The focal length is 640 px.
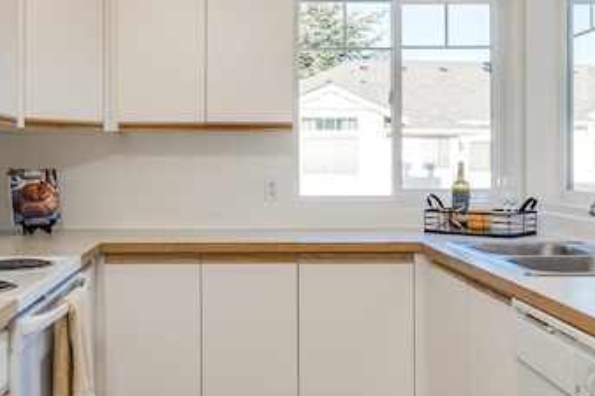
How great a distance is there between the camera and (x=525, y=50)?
10.1 ft

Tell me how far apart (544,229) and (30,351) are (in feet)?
7.28

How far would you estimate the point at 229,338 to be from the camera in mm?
2569

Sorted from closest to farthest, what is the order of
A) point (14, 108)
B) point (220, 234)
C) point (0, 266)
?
point (0, 266)
point (14, 108)
point (220, 234)

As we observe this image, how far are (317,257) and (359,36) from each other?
122cm

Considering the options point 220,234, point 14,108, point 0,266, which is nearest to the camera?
point 0,266

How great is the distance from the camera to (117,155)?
2978mm

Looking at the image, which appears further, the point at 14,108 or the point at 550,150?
the point at 550,150

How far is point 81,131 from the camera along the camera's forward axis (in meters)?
2.70

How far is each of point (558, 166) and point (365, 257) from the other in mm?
1098

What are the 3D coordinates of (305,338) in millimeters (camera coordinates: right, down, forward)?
(25, 559, 2600)

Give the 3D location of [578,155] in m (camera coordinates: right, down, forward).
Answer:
(1.22, -0.19, 2.94)

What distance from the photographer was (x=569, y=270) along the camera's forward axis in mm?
2356

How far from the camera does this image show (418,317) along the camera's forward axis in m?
2.63

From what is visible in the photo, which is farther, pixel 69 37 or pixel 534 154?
pixel 534 154

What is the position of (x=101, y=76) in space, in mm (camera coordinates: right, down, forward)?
(-832, -515, 2639)

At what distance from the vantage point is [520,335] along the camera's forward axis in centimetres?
177

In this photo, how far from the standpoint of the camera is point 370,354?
2628mm

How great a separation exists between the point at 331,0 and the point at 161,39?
37.9 inches

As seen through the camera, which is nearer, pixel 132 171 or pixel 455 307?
pixel 455 307

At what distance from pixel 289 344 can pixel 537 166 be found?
4.72 ft

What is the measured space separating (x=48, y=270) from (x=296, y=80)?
1.62 metres

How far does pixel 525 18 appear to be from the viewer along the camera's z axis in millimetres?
3104
